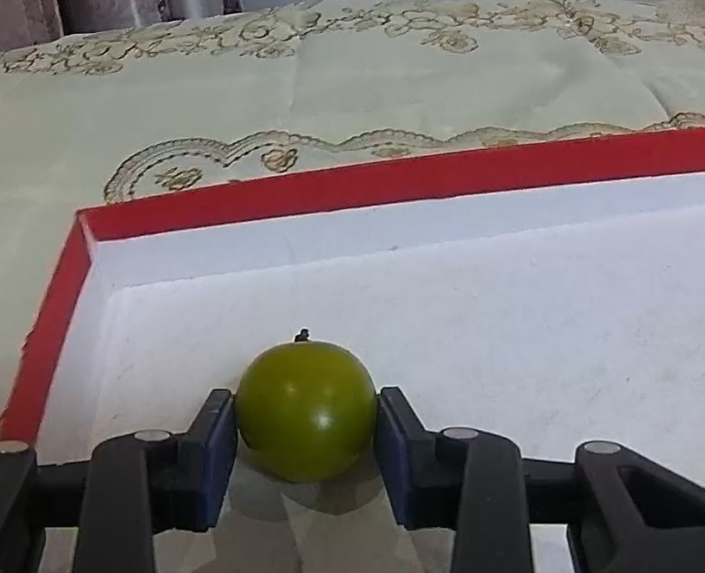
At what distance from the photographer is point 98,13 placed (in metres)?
0.737

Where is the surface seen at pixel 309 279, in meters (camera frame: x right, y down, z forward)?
(-0.015, -0.002, 0.229)

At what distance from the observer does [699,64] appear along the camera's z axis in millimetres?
380

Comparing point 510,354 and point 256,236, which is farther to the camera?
point 256,236

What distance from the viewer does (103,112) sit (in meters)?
0.355

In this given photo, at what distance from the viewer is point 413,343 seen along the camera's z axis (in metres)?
0.202

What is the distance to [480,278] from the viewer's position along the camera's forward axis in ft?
0.733

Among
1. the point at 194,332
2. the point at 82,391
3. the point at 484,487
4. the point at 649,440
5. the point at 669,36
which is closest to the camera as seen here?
the point at 484,487

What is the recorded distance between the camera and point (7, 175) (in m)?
0.307

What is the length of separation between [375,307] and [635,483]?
135mm

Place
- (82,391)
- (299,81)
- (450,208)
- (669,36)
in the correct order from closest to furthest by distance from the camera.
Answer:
(82,391), (450,208), (299,81), (669,36)

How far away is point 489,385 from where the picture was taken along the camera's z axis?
0.613 ft

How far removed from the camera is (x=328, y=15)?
0.458 metres

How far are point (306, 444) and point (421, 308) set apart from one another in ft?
0.289

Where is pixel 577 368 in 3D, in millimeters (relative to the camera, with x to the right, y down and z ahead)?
(69, 25, 189)

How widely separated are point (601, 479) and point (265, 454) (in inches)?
3.09

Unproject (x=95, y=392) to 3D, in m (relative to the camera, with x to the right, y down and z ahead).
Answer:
(-0.080, 0.034, 0.192)

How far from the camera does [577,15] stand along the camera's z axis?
1.493 ft

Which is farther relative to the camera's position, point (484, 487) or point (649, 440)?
point (649, 440)

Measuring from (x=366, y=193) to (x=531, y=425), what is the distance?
3.96 inches

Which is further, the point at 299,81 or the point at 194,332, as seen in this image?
the point at 299,81

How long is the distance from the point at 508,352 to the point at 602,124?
17.2 centimetres
